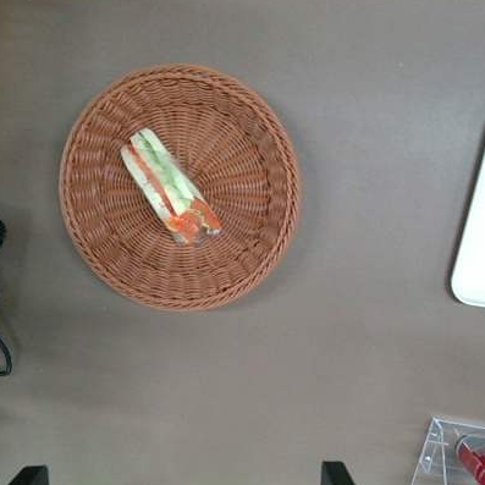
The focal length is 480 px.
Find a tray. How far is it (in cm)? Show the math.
Pixel: (219, 130)
Opposite edges: (179, 65), (179, 309)
Size in the image = 309 - 65 = 244 px
Actual size ≈ 29.2 cm
Distance = focal length × actual size / size in the image = 480 × 29.2 / 244 = 57.4 cm
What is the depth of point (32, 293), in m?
0.67
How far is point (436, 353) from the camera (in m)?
0.68
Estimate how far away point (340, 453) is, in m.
0.72
